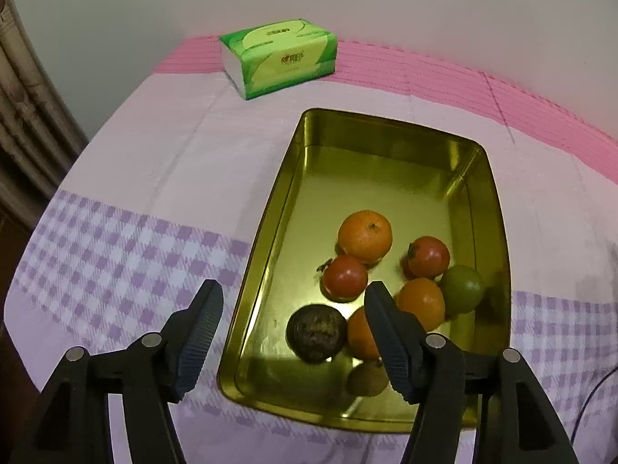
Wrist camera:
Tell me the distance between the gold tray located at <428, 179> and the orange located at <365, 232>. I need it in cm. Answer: Close to 10.9 cm.
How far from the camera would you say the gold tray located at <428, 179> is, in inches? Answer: Somewhere near 9.7 in.
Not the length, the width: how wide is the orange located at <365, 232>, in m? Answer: Roughly 0.039 m.
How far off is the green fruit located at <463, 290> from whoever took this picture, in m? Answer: Looks like 0.162 m.
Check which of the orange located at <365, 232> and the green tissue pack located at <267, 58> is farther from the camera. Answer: The green tissue pack sits farther back.
